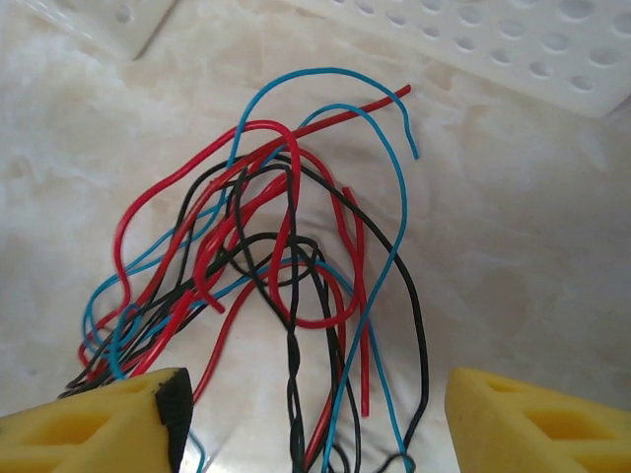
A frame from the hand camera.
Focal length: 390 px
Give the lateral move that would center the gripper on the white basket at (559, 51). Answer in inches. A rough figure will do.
Looks like 3 inches right.
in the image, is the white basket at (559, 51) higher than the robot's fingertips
Yes.
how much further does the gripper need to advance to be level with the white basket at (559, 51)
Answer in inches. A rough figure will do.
3 inches ahead.
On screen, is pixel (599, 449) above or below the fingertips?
Pixel (599, 449) appears below the fingertips in the camera image.
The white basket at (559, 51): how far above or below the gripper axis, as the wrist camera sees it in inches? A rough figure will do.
You need 3 inches up.
